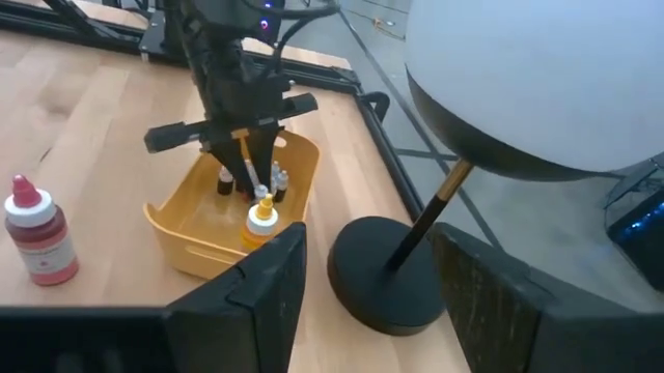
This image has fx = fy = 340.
The nearer to the camera, of the point at column 490, row 295 and the point at column 413, row 116, is the point at column 490, row 295.
The nearer to the camera, of the point at column 455, row 146 and the point at column 644, row 81, is the point at column 644, row 81.
The point at column 73, row 285 sits 305 mm from the camera.
Measured from the camera, the point at column 148, row 47 is 596 mm away.
Relative to the camera, the point at column 370, row 20 sits at a depth of 4405 mm.
